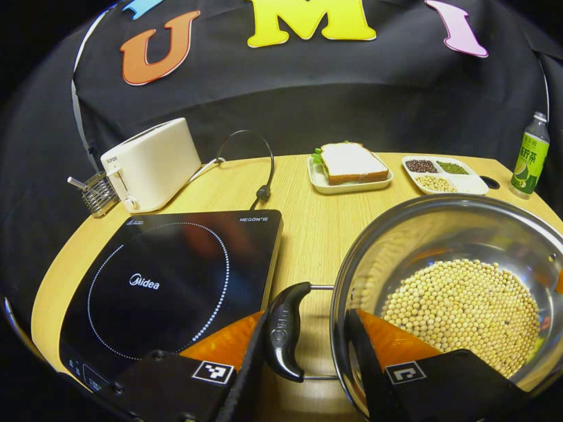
how far between the surface at <215, 209> and the surface at <277, 164>
[cm] -> Approximately 19.7 centimetres.
does the surface at <277, 164> sit further than 30 centimetres away from the lens -> Yes
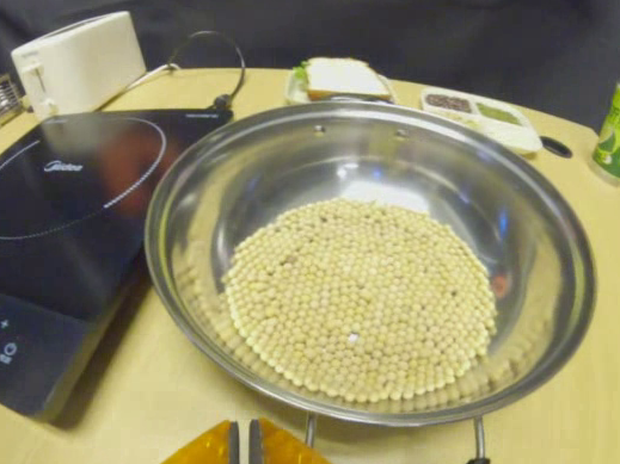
how far between the surface at <412, 315> and the surface at <85, 65>
[cm] -> Approximately 54.5 centimetres.
does the surface at <189, 111> sit further than 20 centimetres away from the lens -> Yes
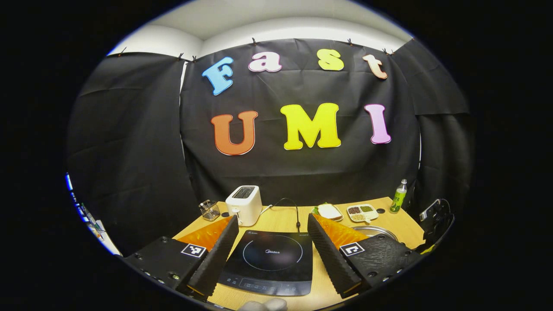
how far between the surface at <234, 78> and the surface at <301, 207>
[cm] -> Approximately 102.6 centimetres.
does the surface at <206, 243> sit further than 5.1 centimetres away from the lens -> Yes
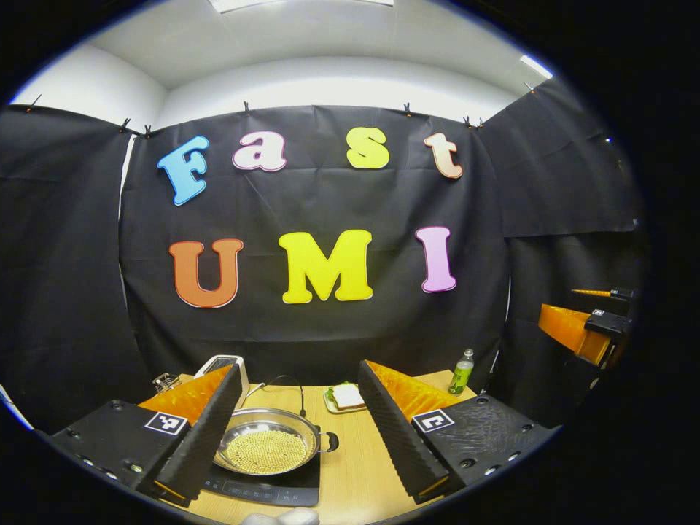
how far between the surface at <279, 203> and the surface at <165, 387>
[cm] -> Approximately 85.7 centimetres.
does the surface at <302, 265> sit further than 50 centimetres away from the lens -> Yes
